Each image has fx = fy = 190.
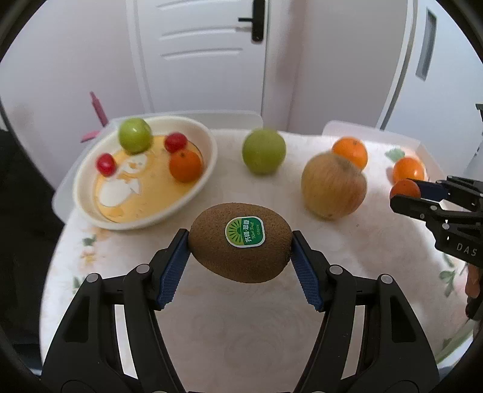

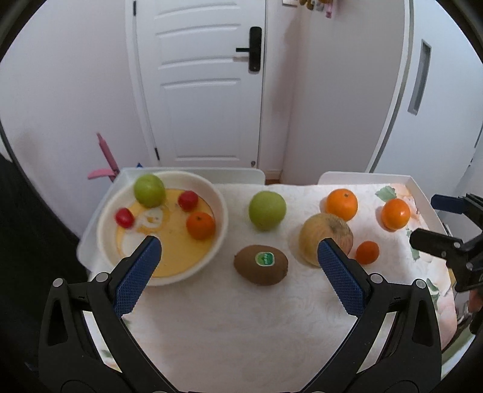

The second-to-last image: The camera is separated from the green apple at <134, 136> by 8.6 inches.
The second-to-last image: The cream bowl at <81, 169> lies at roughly 7.2 inches from the camera.
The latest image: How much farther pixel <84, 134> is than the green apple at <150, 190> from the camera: 12.7 inches.
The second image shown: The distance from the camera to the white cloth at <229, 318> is 6.8 inches.
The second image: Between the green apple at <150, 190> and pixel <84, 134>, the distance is 26.7 inches.
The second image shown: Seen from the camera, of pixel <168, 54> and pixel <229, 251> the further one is pixel <168, 54>.
